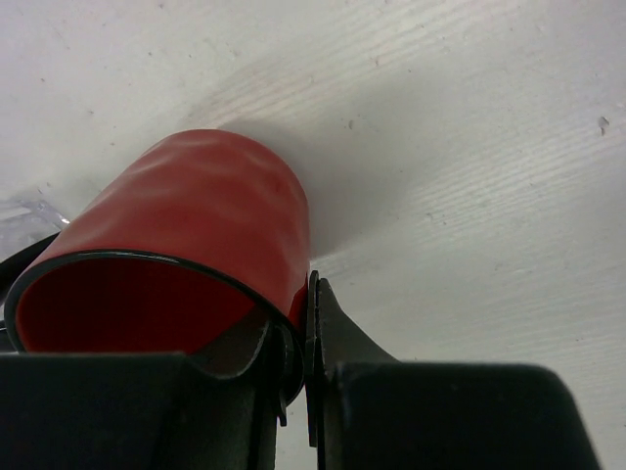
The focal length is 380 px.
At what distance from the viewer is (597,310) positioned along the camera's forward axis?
0.180 meters

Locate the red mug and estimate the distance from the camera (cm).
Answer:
(196, 215), 11.3 cm

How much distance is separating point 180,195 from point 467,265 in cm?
13.5

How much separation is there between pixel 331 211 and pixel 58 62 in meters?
0.154

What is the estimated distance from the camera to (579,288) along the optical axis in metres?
0.177

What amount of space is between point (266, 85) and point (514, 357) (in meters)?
0.183

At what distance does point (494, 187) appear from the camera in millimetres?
168

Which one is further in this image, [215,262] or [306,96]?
[306,96]

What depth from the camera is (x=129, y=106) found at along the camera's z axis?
7.40 inches

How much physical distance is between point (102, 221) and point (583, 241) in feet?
0.626

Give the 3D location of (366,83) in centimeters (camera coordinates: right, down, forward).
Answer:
(2.0, -6.6, 16.3)

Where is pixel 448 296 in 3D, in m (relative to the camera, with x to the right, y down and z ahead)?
(0.065, 0.029, 0.192)

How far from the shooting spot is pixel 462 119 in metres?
0.161

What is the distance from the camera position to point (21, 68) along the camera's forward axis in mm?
192

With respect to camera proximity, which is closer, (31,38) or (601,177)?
(601,177)

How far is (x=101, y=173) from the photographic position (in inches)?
8.08

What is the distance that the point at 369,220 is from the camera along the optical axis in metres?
0.186
